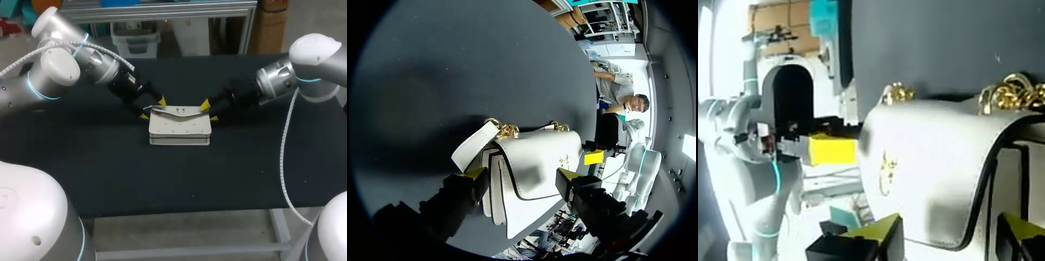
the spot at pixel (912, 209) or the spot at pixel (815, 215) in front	spot at pixel (912, 209)
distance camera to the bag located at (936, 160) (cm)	11.3
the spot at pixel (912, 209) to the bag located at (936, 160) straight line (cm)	3.4
